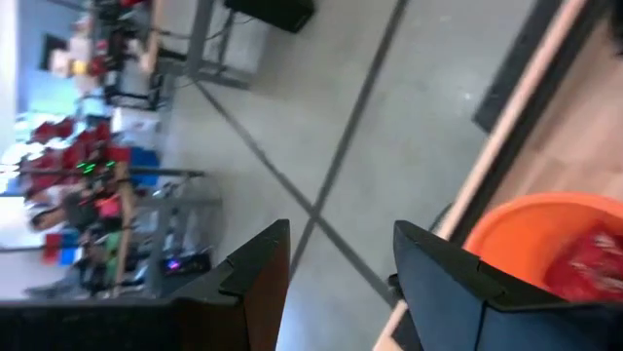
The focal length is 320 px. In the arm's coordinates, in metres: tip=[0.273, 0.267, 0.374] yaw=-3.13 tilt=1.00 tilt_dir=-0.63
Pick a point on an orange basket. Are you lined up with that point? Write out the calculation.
Orange basket: pixel (520, 235)
Where the gripper would land if lowered vertically: (586, 232)
Gap right in the image ≈ -0.046 m
Gap up in the image ≈ -0.002 m
Image right, in the arm's axes = (cos(yaw), sin(yaw)) = (cos(-3.13), sin(-3.13)) = (-1.000, -0.012)
Image up, in the arm's axes = (-sin(yaw), cos(yaw)) = (0.012, -1.000)
Move = gap right × image right + gap up × image up = -0.046 × (-1.000, -0.012) + (-0.002) × (0.012, -1.000) = (0.046, 0.003) m
Target = tip + move = (0.273, 0.267) + (0.046, 0.003) = (0.319, 0.270) m
Distance to move = √(0.046² + 0.003²) = 0.046 m
Lined up (within 0.02 m)? 0.046 ≥ 0.02, so no
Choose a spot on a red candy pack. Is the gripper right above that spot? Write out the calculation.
Red candy pack: pixel (585, 271)
Where the gripper would land if lowered vertically: (586, 232)
Gap right in the image ≈ -0.006 m
Gap up in the image ≈ -0.039 m
Image right, in the arm's axes = (cos(yaw), sin(yaw)) = (cos(-3.13), sin(-3.13)) = (-1.000, -0.012)
Image up, in the arm's axes = (-sin(yaw), cos(yaw)) = (0.012, -1.000)
Move = gap right × image right + gap up × image up = -0.006 × (-1.000, -0.012) + (-0.039) × (0.012, -1.000) = (0.006, 0.039) m
Target = tip + move = (0.273, 0.267) + (0.006, 0.039) = (0.279, 0.306) m
Distance to move = √(0.006² + 0.039²) = 0.039 m
Lined up (within 0.02 m)? 0.039 ≥ 0.02, so no
